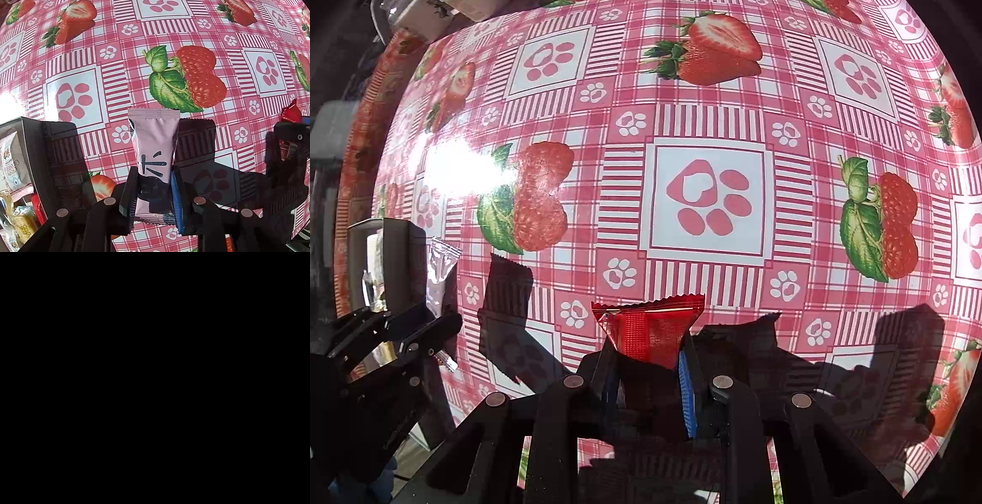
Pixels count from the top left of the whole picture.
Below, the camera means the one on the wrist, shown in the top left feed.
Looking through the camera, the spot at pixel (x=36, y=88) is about 147 mm away.
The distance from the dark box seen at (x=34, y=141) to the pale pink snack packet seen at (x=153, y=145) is 121 mm.
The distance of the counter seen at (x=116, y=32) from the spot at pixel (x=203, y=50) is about 105 mm.
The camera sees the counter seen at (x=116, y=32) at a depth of 160 mm.
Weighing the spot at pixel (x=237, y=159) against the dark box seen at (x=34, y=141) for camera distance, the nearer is the dark box seen at (x=34, y=141).
